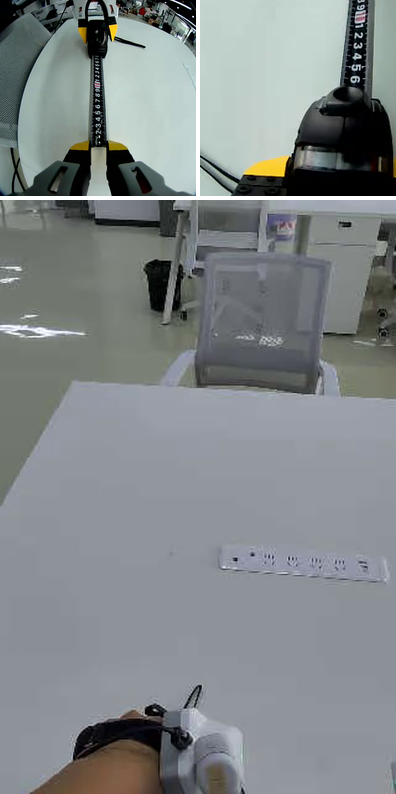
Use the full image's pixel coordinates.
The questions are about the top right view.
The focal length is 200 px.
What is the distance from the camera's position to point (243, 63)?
0.19 m

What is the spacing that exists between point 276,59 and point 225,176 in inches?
4.67

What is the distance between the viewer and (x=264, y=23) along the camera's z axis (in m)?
0.19

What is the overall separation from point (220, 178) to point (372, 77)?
0.550 feet

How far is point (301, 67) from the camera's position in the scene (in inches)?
6.64

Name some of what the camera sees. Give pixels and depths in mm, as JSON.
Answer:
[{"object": "white table", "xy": [243, 29], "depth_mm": 196}, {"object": "thin black strap", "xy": [207, 165], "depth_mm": 174}, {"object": "black tape measure case", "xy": [336, 132], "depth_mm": 76}, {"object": "blade", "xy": [357, 29], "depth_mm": 156}]

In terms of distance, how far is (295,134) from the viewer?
158 mm

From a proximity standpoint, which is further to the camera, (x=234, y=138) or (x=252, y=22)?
(x=252, y=22)

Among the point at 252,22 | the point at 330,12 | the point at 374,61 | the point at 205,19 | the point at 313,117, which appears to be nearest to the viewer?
the point at 313,117

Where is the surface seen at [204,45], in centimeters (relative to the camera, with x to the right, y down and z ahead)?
(-11.4, -5.6, 20.7)

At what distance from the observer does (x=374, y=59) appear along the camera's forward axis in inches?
6.05

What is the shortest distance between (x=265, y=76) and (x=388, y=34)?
11.7cm

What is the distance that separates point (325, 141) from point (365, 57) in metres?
0.10

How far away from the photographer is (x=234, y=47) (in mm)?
193

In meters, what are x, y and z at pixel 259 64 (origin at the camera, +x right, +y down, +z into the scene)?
(-0.036, -0.030, 0.180)

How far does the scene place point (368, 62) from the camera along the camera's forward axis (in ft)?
0.49

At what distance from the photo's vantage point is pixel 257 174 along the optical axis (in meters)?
0.09

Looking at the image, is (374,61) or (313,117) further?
(374,61)
